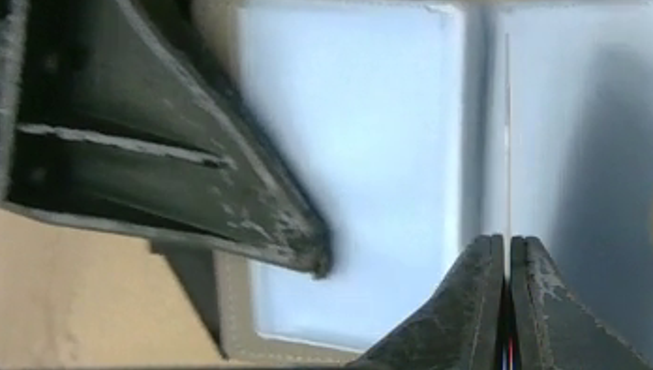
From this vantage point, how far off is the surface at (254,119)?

Its depth is about 21.7 cm.

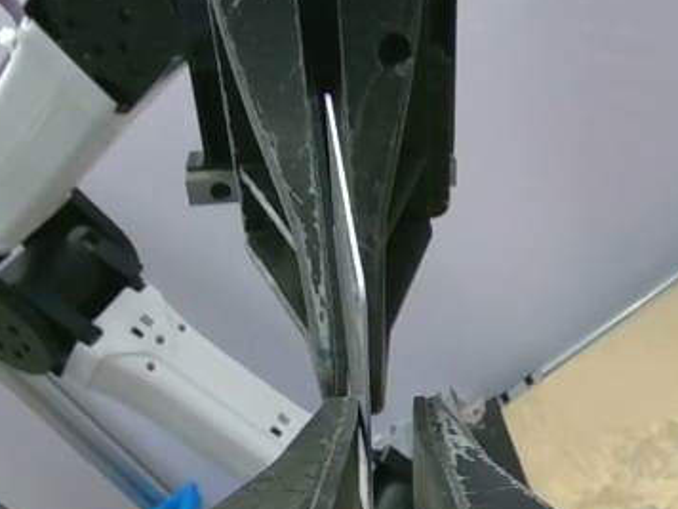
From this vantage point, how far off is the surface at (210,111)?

Its depth is about 24.1 cm.

